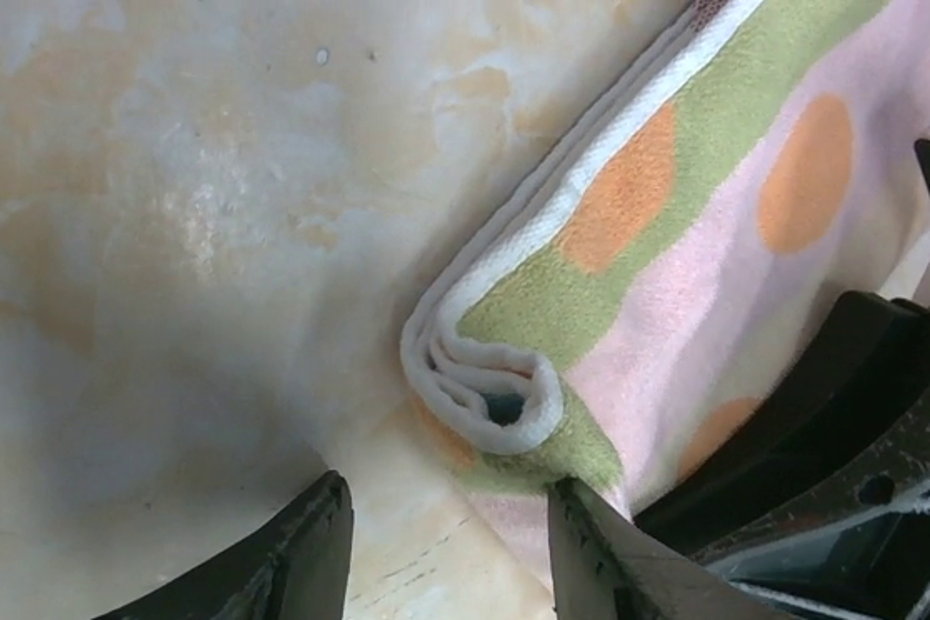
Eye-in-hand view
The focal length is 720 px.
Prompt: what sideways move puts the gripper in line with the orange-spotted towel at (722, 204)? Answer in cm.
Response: 7.2 cm to the right

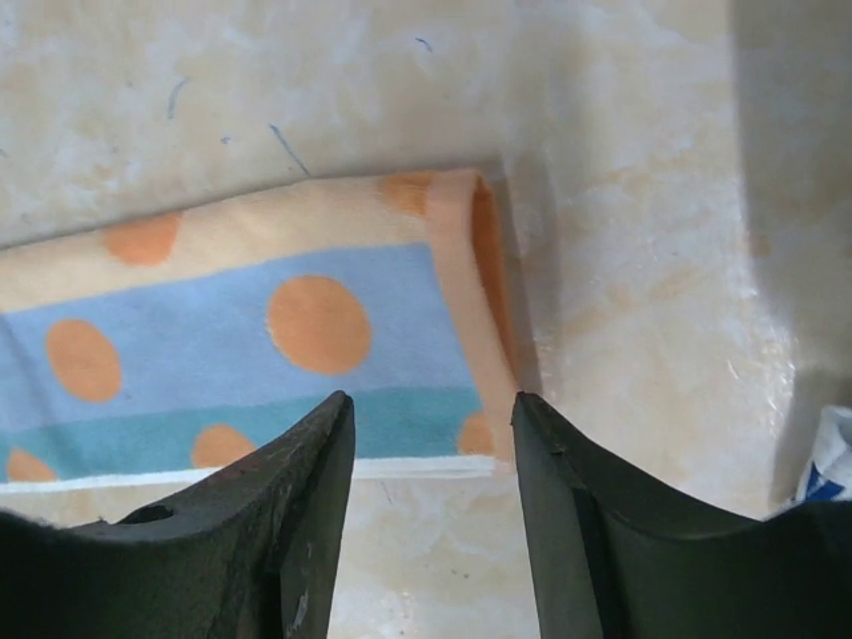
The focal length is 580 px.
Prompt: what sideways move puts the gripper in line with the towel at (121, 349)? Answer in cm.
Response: 15.2 cm to the left

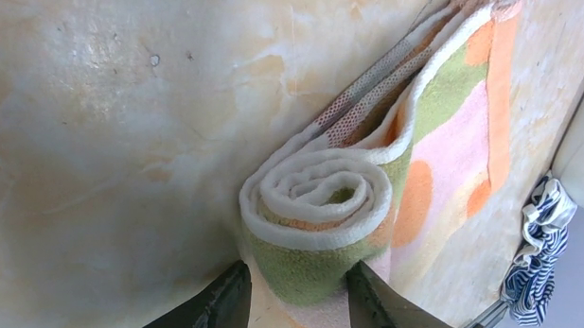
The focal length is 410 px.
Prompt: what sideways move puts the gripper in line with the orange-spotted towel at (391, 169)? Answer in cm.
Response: 3.3 cm to the right

